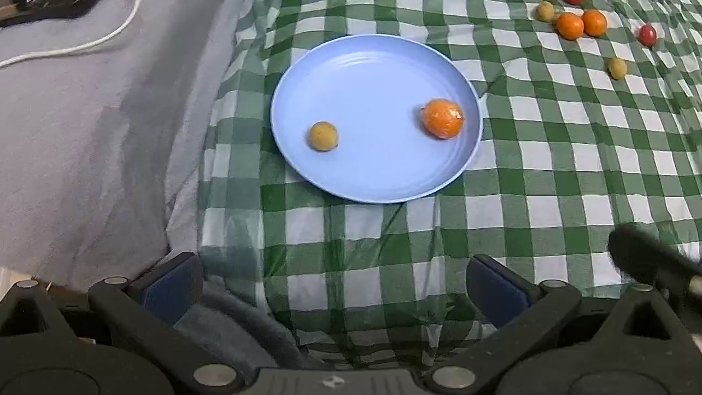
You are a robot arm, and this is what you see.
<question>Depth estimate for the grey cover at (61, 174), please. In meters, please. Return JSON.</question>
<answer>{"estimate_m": 0.227}</answer>
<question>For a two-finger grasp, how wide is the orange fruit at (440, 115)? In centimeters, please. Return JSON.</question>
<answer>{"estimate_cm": 4.0}</answer>
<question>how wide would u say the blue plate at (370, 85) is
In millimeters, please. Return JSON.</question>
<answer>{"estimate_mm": 196}</answer>
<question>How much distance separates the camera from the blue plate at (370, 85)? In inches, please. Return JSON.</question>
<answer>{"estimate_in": 16.2}</answer>
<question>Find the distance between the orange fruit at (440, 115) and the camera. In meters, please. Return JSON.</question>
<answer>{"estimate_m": 0.363}</answer>
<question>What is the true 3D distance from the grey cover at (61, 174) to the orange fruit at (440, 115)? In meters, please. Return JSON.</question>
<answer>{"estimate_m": 0.315}</answer>
